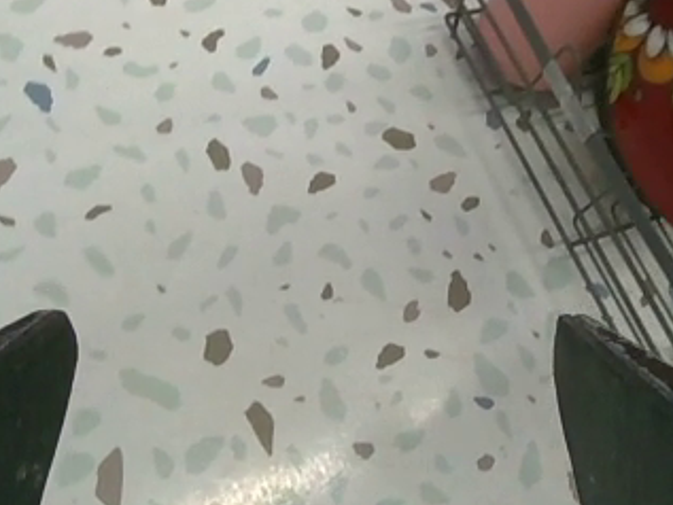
The distance between the lens and pixel 173,461 is forty centimetres.
Along the camera's viewing axis, pixel 296,349 is forty-four centimetres out.
The distance from the camera to pixel 432,253 minus the distance to pixel 24,300 comes out to seven centimetres.
The real-world distance between pixel 291,255 and pixel 296,349 is approximately five centimetres.
From where the picture was taken, pixel 597,270 is about fifty-one centimetres away.
The picture puts pixel 291,255 at a depth of forty-six centimetres.
The distance between the lens and pixel 35,344 is thirteen centimetres.
